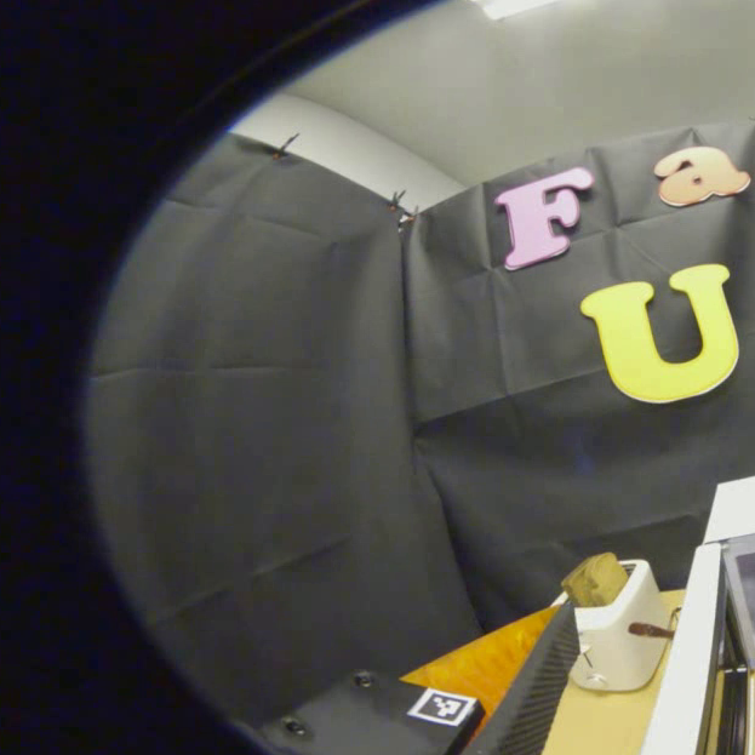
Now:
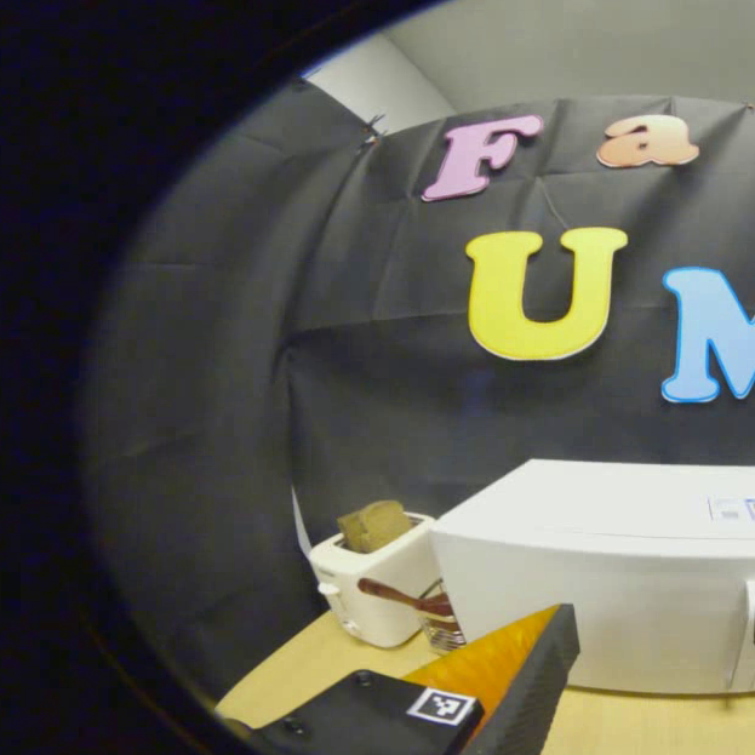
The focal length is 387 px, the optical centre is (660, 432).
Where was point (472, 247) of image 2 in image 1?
[586, 306]
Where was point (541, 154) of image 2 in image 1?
[606, 205]
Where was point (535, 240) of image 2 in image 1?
[646, 288]
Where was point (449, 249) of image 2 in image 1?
[559, 312]
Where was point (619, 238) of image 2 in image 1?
[722, 271]
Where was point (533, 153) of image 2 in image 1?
[597, 205]
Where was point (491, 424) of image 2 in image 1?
[665, 461]
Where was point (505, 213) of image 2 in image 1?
[604, 268]
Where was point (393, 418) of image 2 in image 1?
[562, 477]
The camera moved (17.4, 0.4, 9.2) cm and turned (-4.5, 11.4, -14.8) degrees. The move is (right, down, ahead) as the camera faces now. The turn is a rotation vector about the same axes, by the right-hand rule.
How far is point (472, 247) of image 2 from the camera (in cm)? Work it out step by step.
Same point in image 1: (586, 306)
Lens distortion: too large to triangulate
Estimated depth ≈ 68.8 cm
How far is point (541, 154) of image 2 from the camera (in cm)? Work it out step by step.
Same point in image 1: (606, 205)
Lens distortion: too large to triangulate
Estimated depth ≈ 71.0 cm
